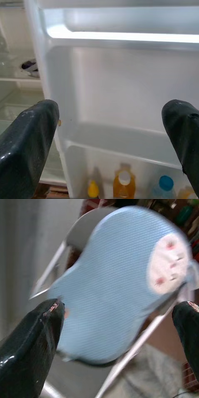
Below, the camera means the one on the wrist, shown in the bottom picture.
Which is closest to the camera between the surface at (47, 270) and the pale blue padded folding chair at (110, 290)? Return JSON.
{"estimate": "pale blue padded folding chair at (110, 290)"}
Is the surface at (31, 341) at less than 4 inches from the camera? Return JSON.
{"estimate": true}
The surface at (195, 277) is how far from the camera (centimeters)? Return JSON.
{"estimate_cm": 42.4}
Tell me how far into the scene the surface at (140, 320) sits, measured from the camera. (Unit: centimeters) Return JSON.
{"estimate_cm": 43.6}
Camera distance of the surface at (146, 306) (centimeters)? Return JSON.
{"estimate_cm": 43.0}
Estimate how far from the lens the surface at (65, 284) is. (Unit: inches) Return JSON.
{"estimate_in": 18.7}
